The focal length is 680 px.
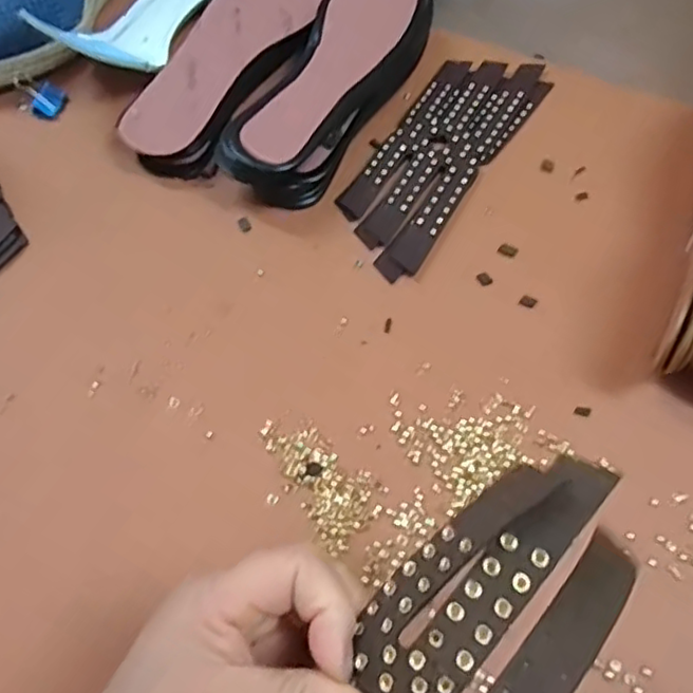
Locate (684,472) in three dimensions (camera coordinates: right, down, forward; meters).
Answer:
(0.181, 0.067, 0.365)

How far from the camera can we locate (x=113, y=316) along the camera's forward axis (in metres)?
0.417

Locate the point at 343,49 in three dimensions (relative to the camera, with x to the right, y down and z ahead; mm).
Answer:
(-2, -206, 460)

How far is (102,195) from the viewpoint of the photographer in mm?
456

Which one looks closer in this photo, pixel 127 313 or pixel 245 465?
pixel 245 465

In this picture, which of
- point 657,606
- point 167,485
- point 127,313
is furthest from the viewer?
point 127,313

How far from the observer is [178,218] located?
0.450 metres

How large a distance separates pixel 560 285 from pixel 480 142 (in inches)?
4.85

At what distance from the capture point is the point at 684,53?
19.29 inches

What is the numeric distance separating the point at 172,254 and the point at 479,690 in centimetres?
31.7

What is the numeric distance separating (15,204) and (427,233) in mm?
270

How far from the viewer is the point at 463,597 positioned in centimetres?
21.5

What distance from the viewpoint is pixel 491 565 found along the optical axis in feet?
0.708

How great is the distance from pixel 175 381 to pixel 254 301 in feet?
0.222

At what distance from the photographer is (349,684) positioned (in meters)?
0.224

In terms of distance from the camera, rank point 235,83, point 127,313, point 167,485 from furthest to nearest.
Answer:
1. point 235,83
2. point 127,313
3. point 167,485

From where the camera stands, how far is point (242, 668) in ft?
0.739

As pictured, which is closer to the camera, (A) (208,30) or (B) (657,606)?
(B) (657,606)

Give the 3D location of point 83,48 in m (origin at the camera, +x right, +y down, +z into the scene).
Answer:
(-0.186, -0.212, 0.479)

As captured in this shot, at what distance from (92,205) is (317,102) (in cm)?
16.2

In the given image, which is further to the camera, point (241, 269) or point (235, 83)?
point (235, 83)

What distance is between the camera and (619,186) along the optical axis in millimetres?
463

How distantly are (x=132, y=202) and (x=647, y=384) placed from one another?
0.342 m
